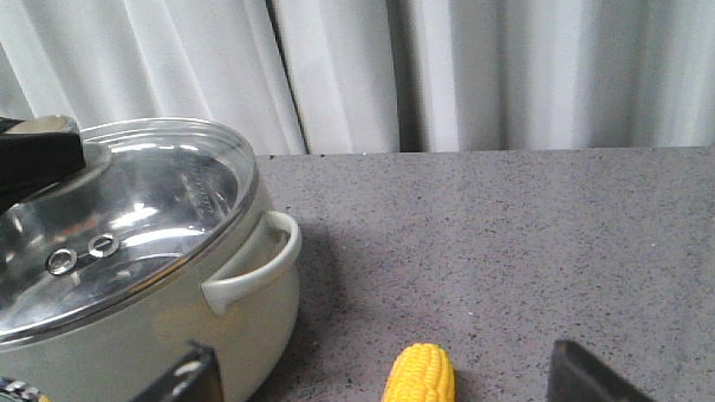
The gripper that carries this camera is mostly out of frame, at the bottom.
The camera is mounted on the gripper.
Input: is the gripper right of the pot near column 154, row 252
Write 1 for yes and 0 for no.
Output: 1
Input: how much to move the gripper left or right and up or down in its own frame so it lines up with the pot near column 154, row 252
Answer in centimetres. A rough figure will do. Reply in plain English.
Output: The alignment correction needed for the pot near column 154, row 252 in the tool frame is 19cm to the left and 12cm down.
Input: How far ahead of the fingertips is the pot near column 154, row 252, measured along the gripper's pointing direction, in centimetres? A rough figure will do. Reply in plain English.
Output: Along the gripper's pointing direction, the pot near column 154, row 252 lies ahead of the fingertips by 35cm.
